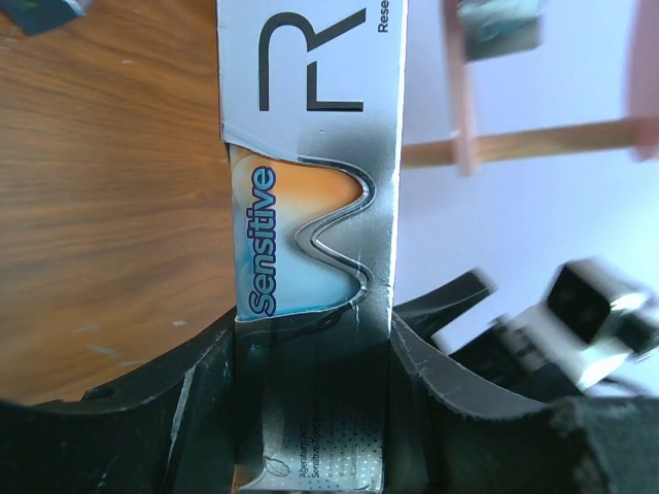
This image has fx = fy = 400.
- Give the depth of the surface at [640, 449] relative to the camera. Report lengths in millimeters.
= 31
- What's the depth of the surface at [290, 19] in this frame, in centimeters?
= 10.0
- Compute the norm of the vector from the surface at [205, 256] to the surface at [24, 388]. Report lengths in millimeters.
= 146
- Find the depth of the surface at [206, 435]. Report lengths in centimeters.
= 8.9
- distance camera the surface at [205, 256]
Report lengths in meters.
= 0.314
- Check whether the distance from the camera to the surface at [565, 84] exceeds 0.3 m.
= yep
